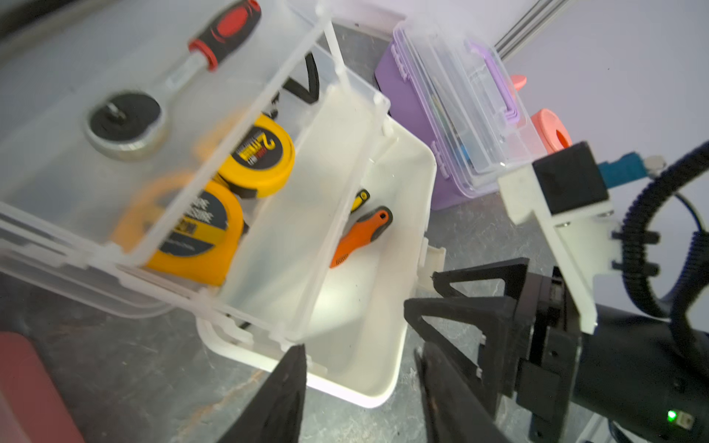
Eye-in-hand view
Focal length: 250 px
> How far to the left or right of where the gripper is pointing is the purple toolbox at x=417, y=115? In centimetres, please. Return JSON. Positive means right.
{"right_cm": 8.8}
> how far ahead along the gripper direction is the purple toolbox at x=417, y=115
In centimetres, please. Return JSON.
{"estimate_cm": 32.0}
